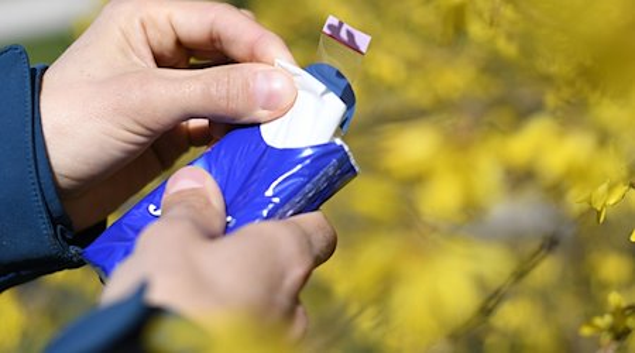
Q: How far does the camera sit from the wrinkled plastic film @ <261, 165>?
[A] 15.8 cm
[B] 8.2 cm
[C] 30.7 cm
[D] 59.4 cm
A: D
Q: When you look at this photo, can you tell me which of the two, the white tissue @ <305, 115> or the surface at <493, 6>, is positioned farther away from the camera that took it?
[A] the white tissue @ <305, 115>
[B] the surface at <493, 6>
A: B
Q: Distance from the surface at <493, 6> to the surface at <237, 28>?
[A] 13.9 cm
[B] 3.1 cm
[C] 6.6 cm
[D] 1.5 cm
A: A
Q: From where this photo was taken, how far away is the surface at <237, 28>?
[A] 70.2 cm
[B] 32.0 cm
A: A
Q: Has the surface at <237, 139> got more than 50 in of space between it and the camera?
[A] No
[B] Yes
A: A
